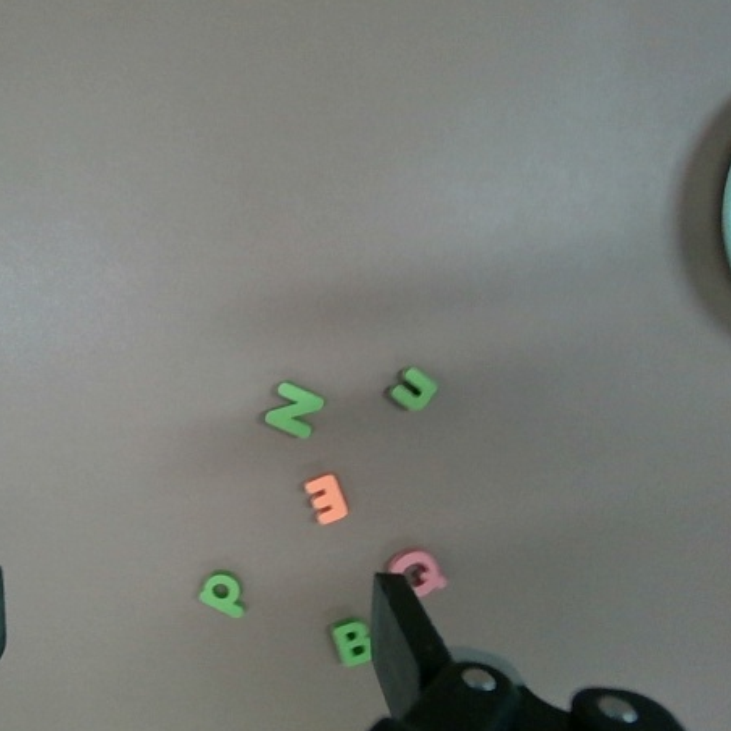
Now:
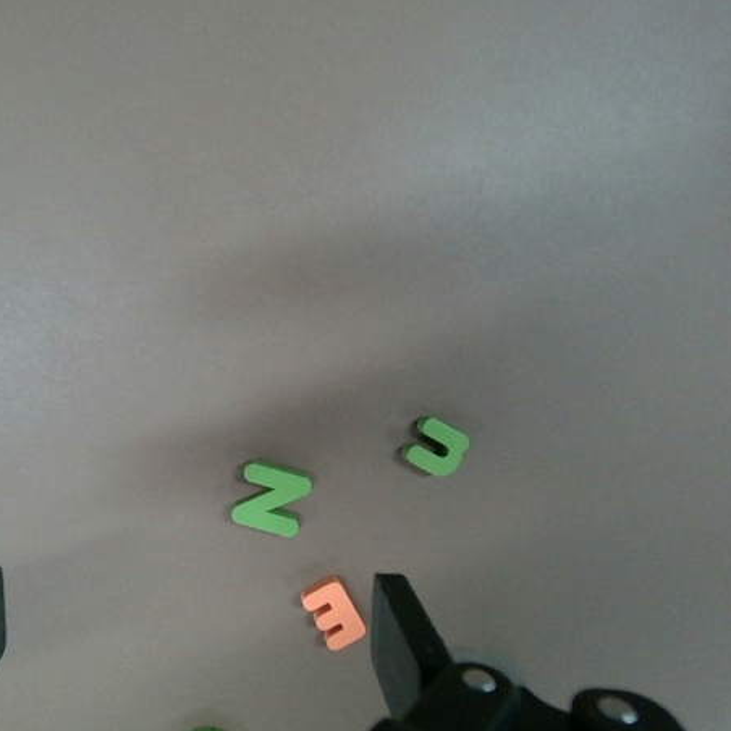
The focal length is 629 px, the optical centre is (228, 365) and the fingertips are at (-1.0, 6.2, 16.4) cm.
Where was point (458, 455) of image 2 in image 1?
[428, 396]
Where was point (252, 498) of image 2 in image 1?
[281, 407]
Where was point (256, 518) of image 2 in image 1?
[282, 422]
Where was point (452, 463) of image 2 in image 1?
[423, 401]
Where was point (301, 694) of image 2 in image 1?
[295, 554]
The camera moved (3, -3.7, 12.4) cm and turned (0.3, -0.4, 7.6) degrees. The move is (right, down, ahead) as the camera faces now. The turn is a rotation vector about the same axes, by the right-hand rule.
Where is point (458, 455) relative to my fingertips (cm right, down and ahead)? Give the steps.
Same point in image 1: (428, 396)
Lens distortion: small
Without the rotation = (428, 396) rotated by (-0.3, 0.4, -7.6) degrees = (435, 372)
Parallax in y = 372 - 455 = -83 px
Pixels from centre = 372 - 365 = 7 px
Depth = (focal length × move down - pixels from centre × move ahead) / parallax = (629 × (-3.7) - 7 × 12.4) / (-83) = (-2327.3 - 86.8) / (-83) = -2414.1 / (-83) = 29.1 cm
Right of the camera = (x - centre x) × depth / focal length = (458 - 228) × 29.1 / 629 = 10.6 cm
Down from the camera = (y - centre y) × depth / focal length = (455 - 365) × 29.1 / 629 = 4.2 cm
Offset = (right, down, depth) - fingertips = (10.6, 4.2, 29.1) - (-1.0, 6.2, 16.4) = (11.6, -2.0, 12.7) cm
Would the fingertips close on that exact spot? no
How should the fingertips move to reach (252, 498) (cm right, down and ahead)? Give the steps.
Same point in image 1: (281, 407)
Lens distortion: small
Without the rotation = (281, 407) rotated by (-0.3, 0.4, -7.6) degrees = (291, 403)
Parallax in y = 403 - 498 = -95 px
Pixels from centre = 403 - 365 = 38 px
Depth = (focal length × move down - pixels from centre × move ahead) / parallax = (629 × (-3.7) - 38 × 12.4) / (-95) = (-2327.3 - 471.2) / (-95) = -2798.5 / (-95) = 29.5 cm
Right of the camera = (x - centre x) × depth / focal length = (252 - 228) × 29.5 / 629 = 1.1 cm
Down from the camera = (y - centre y) × depth / focal length = (498 - 365) × 29.5 / 629 = 6.2 cm
Offset = (right, down, depth) - fingertips = (1.1, 6.2, 29.5) - (-1.0, 6.2, 16.4) = (2.1, 0.0, 13.1) cm
Would the fingertips close on that exact spot? no
